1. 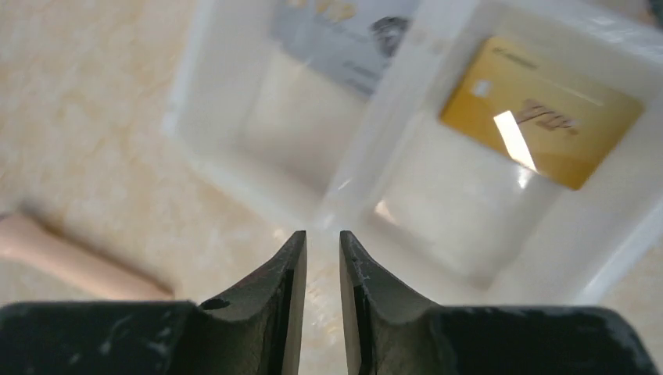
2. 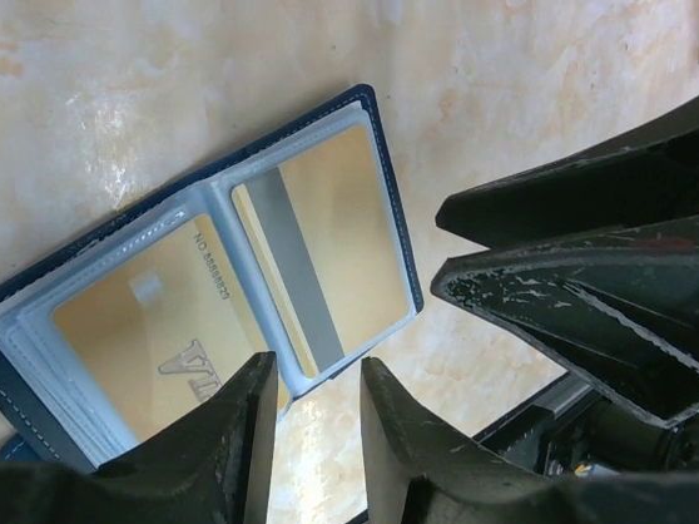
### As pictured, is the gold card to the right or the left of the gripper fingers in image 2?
Left.

